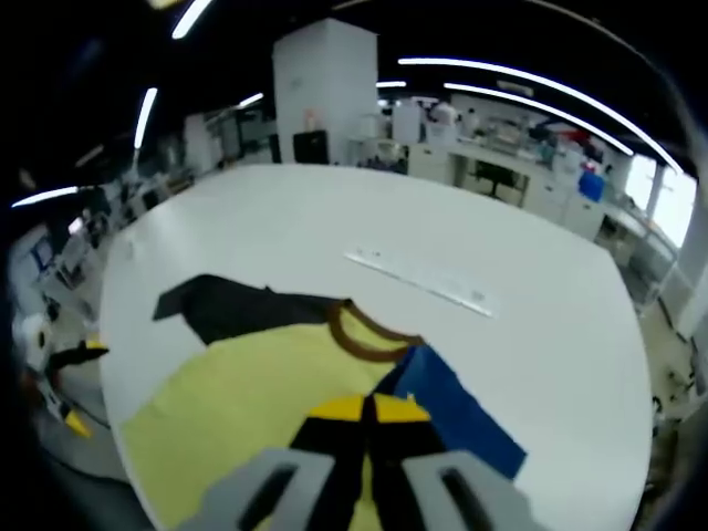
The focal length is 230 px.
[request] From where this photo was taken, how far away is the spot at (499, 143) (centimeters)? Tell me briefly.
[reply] 255.0 centimeters.
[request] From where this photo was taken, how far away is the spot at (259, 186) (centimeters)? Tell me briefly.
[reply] 91.2 centimeters.
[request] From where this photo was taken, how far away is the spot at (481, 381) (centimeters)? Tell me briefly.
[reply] 24.9 centimeters.
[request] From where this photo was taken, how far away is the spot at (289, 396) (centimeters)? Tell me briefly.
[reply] 24.0 centimeters.
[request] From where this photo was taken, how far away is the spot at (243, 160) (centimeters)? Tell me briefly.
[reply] 464.1 centimeters.
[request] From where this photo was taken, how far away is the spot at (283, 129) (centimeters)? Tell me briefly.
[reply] 239.1 centimeters.
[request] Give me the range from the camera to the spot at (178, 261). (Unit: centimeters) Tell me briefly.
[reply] It's 47.7 centimeters away.
